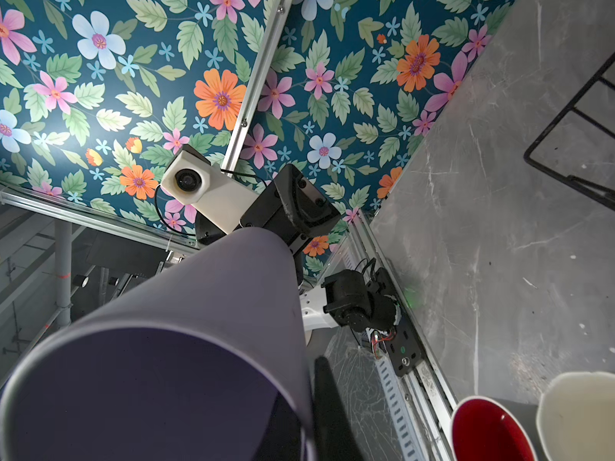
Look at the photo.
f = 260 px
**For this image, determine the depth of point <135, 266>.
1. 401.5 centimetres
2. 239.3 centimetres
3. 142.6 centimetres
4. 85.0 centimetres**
4. 85.0 centimetres

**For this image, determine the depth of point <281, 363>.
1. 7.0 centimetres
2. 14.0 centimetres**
1. 7.0 centimetres

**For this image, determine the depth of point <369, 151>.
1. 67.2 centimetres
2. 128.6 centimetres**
1. 67.2 centimetres

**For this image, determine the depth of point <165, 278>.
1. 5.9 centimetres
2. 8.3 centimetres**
2. 8.3 centimetres

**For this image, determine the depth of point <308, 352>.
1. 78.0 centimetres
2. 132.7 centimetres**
1. 78.0 centimetres

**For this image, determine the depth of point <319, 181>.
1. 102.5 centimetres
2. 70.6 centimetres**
2. 70.6 centimetres

